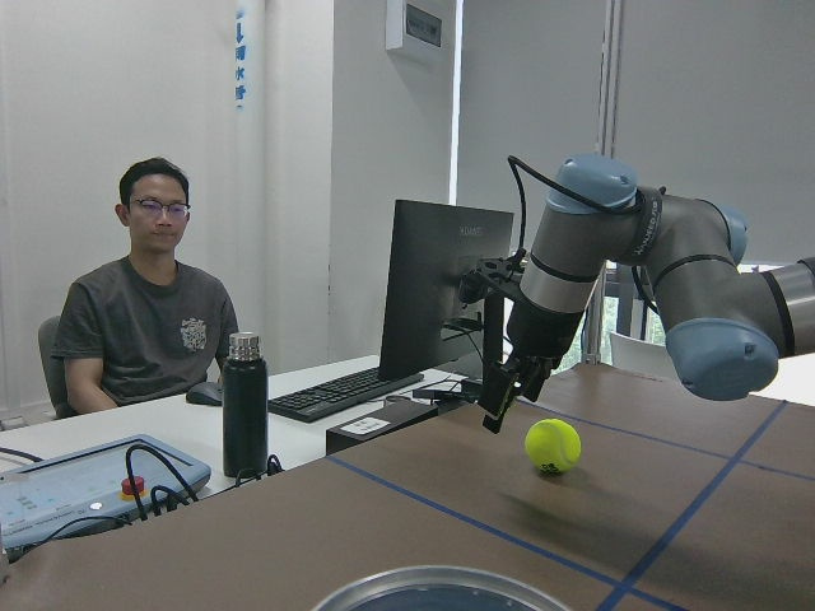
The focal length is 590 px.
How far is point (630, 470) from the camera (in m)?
0.764
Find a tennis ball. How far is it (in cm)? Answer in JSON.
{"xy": [553, 439], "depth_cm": 73.5}
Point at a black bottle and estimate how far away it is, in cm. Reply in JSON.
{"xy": [245, 369], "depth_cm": 91.5}
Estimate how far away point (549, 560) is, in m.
0.552
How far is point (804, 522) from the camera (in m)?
0.639
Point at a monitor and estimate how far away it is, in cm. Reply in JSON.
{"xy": [439, 241], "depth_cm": 110.8}
